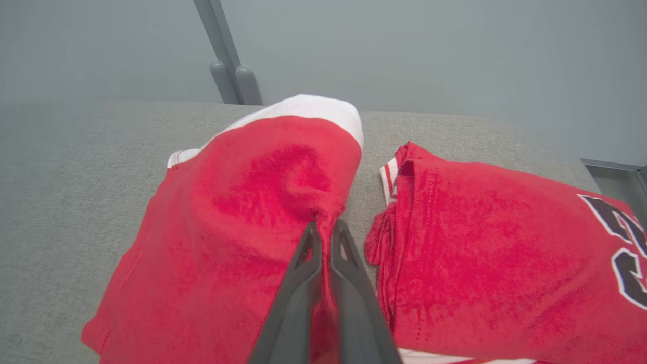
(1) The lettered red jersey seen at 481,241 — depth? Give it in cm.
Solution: The depth is 16.1 centimeters.
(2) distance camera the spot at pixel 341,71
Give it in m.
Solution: Approximately 0.545 meters.
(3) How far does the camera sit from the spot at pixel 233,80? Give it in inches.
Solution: 24.3 inches or so.
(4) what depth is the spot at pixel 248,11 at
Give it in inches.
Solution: About 18.9 inches from the camera.
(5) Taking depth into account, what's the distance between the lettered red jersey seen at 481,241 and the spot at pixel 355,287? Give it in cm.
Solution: Best guess: 13.0 centimeters.
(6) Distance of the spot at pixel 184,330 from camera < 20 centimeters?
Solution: Yes.
